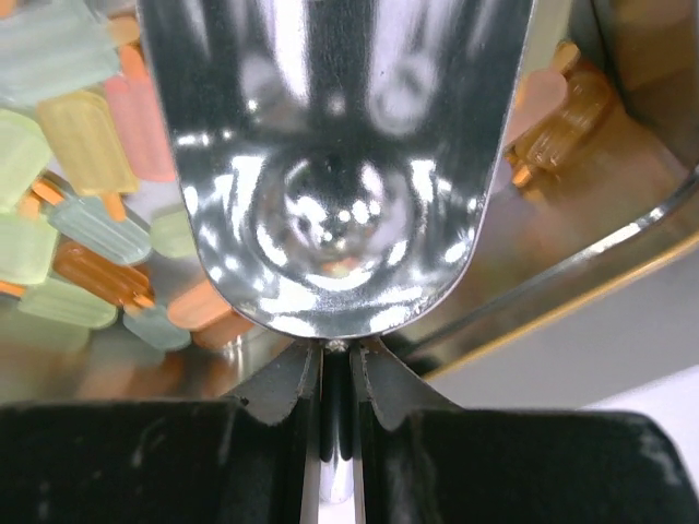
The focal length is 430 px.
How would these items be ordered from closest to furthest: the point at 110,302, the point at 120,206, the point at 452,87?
the point at 452,87 < the point at 120,206 < the point at 110,302

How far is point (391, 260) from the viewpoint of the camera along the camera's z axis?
3.91 inches

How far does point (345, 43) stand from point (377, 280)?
5.0 centimetres

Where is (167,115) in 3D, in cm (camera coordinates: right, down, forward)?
(-3.5, -2.9, 8.2)

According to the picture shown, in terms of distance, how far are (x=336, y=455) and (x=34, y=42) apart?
11.1 cm

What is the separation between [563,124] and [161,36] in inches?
4.17

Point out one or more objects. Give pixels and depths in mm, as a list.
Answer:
- shiny metal scoop (333,164): 89 mm

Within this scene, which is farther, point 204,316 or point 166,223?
point 204,316

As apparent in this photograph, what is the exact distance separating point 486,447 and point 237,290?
76 millimetres

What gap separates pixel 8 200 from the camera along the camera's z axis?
0.104 metres

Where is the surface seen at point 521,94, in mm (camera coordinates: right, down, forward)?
(46, -46, 113)

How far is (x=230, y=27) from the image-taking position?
0.073 m

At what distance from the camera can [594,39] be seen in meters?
0.105

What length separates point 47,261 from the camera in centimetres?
12.2

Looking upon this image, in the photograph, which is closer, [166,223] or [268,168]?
[268,168]

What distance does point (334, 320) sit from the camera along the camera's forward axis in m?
0.101

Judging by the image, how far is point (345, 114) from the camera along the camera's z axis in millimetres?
84

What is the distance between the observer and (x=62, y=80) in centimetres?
8.7
